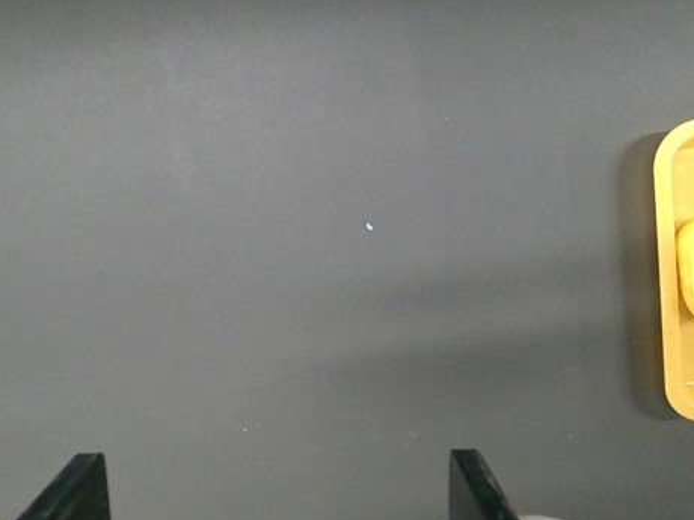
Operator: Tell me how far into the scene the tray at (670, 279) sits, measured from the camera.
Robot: 507mm
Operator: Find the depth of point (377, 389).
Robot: 548mm
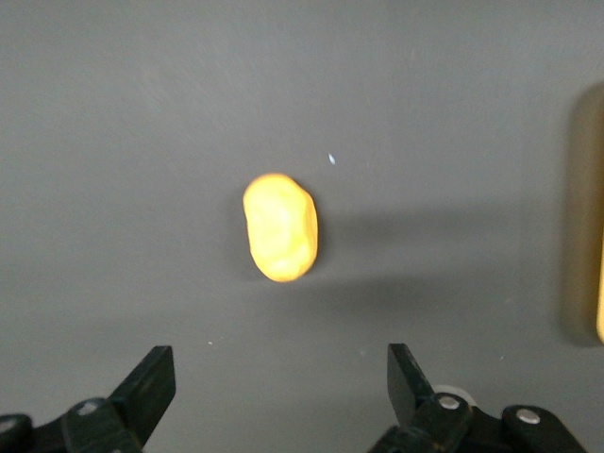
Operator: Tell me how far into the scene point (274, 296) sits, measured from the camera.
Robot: 372mm
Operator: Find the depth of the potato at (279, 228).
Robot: 305mm
